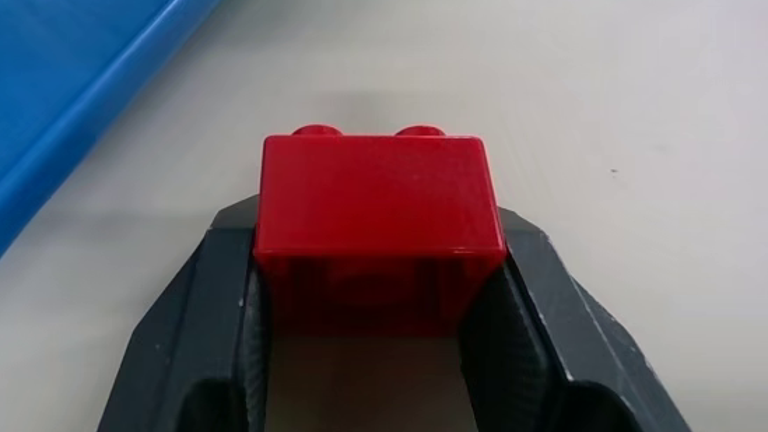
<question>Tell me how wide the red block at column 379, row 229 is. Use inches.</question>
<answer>1.3 in</answer>
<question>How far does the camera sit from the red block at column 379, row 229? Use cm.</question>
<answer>7.2 cm</answer>
